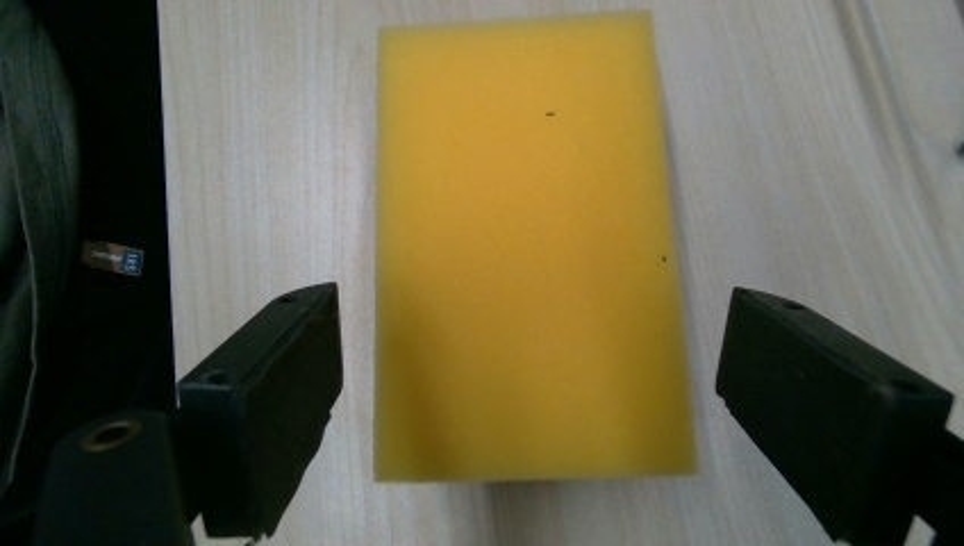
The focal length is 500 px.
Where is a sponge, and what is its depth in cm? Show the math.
Location: (530, 244)
Endpoints: (379, 253), (674, 242)
Size in the image = sqrt((674 - 379)^2 + (253 - 242)^2) = 295 px
Actual size: about 6.8 cm
Depth = focal length * actual size / size in the image = 500 * 6.8 / 295 = 11.5 cm
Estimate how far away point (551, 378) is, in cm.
10.9
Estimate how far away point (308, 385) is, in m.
0.080
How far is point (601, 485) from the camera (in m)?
0.138
